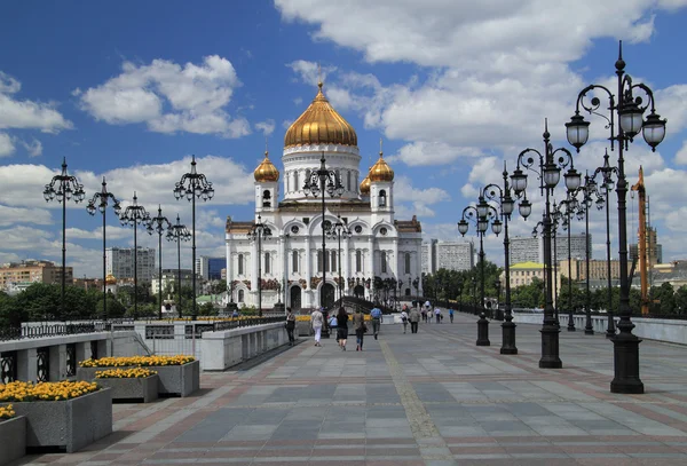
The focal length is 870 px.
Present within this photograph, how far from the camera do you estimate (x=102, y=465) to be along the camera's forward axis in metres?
10.4

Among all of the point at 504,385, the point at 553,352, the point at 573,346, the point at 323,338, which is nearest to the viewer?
the point at 504,385

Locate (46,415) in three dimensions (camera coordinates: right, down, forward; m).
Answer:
(-3.76, 2.30, 11.02)

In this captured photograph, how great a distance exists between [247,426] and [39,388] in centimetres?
310

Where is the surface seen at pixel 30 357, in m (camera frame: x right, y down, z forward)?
(-6.39, 2.55, 17.78)

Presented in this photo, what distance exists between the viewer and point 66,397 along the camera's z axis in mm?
11203

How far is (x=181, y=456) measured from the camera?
10844 mm

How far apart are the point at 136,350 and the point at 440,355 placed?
9317mm

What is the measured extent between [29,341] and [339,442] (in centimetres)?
879

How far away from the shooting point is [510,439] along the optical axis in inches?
454

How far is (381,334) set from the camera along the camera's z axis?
149ft

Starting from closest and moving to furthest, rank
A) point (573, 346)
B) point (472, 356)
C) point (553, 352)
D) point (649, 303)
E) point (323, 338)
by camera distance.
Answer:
1. point (553, 352)
2. point (472, 356)
3. point (573, 346)
4. point (323, 338)
5. point (649, 303)

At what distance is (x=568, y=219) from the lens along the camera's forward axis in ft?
147

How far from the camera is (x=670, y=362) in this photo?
23.8m

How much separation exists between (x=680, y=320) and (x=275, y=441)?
85.0ft

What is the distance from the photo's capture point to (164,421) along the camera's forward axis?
44.2 feet

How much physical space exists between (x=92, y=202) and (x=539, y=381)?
2899 centimetres

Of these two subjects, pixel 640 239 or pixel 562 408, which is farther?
pixel 640 239

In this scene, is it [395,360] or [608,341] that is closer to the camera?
[395,360]

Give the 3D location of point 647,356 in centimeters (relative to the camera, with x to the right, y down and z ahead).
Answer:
(917, 373, 2628)

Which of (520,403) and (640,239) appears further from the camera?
(640,239)

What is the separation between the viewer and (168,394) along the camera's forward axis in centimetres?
1631

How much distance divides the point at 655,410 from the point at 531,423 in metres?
2.60
